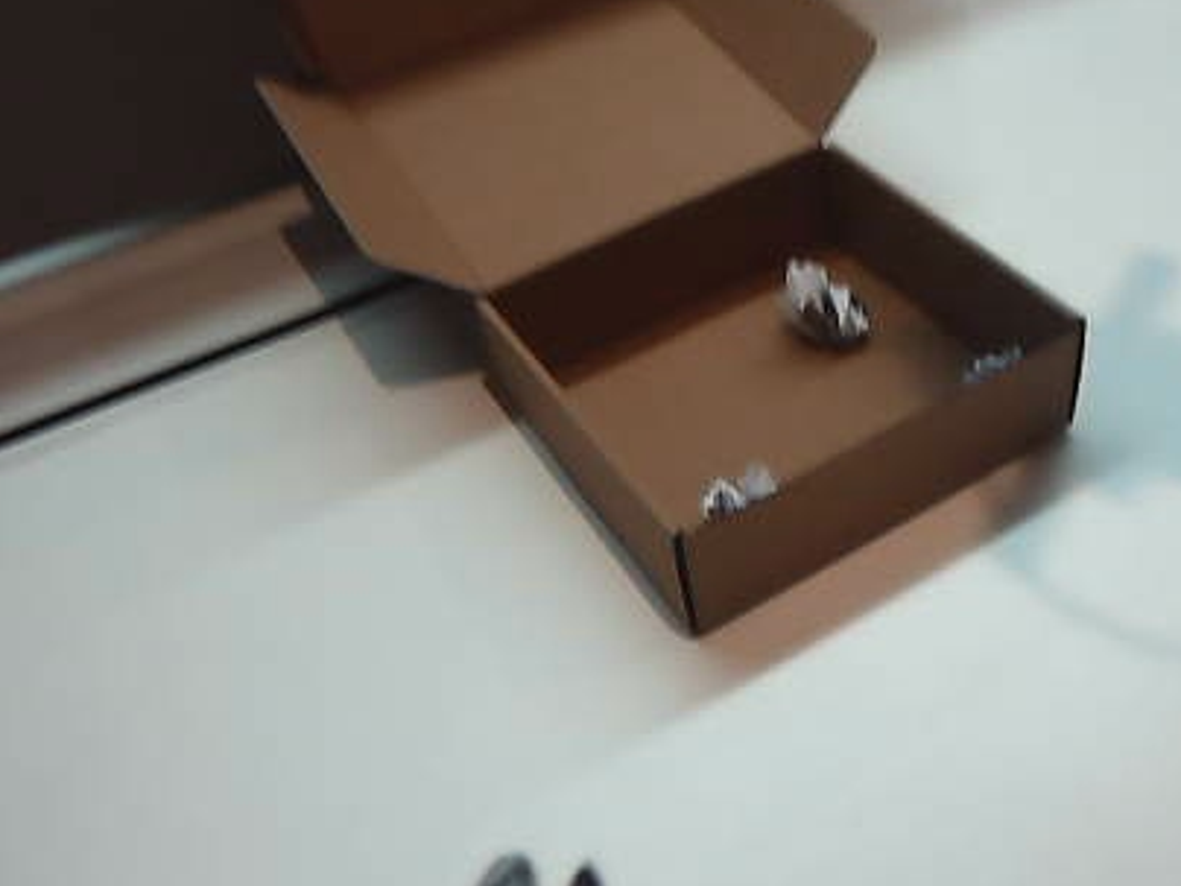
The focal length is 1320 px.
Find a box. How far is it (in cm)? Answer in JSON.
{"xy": [565, 112], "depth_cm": 70.4}
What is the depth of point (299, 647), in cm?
55.9
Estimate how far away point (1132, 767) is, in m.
0.48
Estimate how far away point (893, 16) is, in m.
0.88
